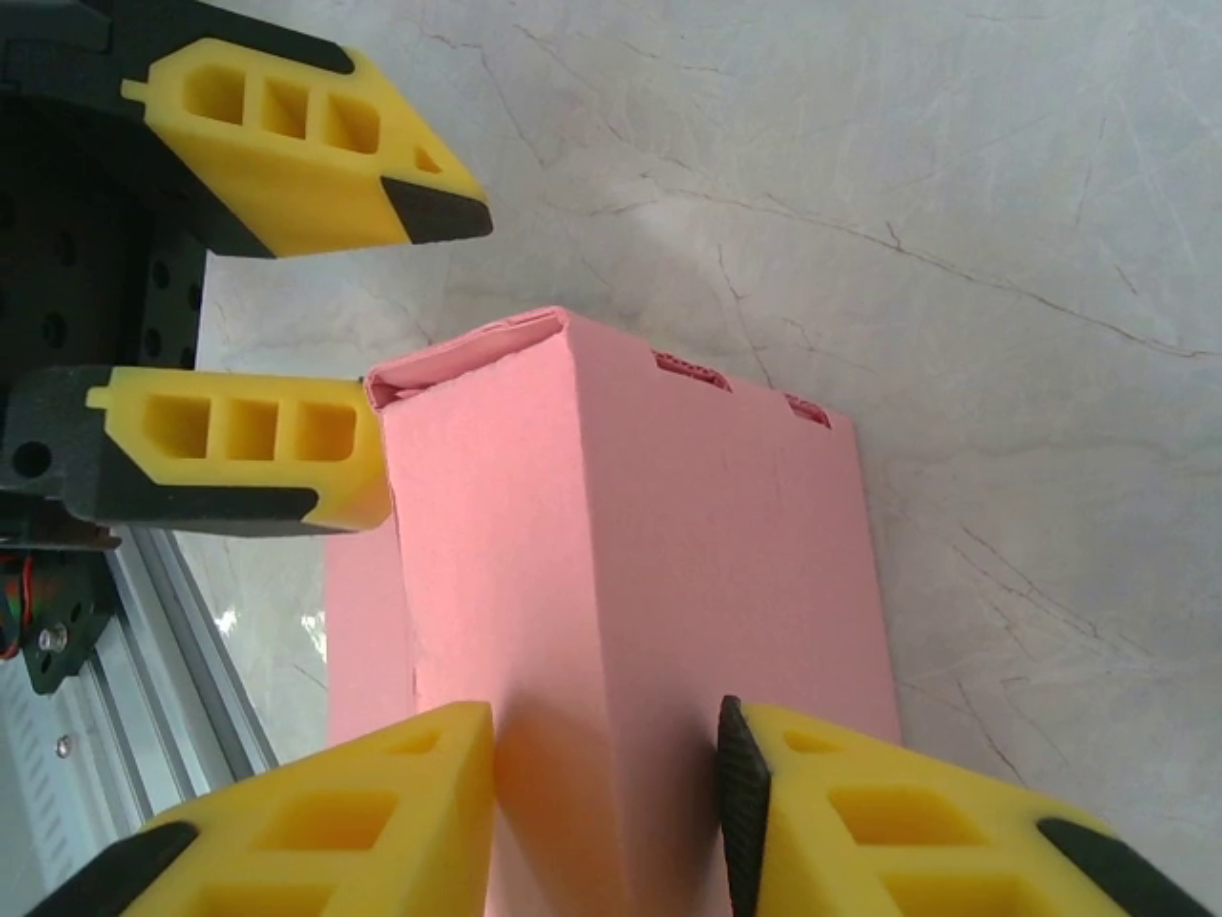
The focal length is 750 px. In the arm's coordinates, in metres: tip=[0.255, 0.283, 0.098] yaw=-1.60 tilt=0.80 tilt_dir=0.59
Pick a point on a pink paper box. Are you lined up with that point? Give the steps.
Pink paper box: at (634, 545)
Where the gripper would land, going straight down: (614, 744)
Gap right in the picture: about 0.005 m
Gap up in the picture: about 0.024 m
Picture right, in the arm's axes = (cos(yaw), sin(yaw)) = (cos(-1.60), sin(-1.60)) = (-0.029, -1.000)
Picture up, in the arm's axes = (-sin(yaw), cos(yaw)) = (1.000, -0.029)
Move = gap right * picture right + gap up * picture up = 0.005 * (-0.029, -1.000) + 0.024 * (1.000, -0.029) = (0.024, -0.006) m
Target = tip + move = (0.255, 0.283) + (0.024, -0.006) = (0.279, 0.277) m
Length of the move = sqrt(0.024^2 + (-0.006)^2) = 0.025 m
Lined up (within 0.02 m)? 0.025 >= 0.02, so no
